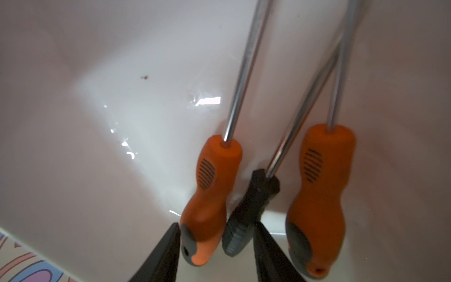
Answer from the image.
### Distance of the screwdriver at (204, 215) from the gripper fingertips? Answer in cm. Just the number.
1.5

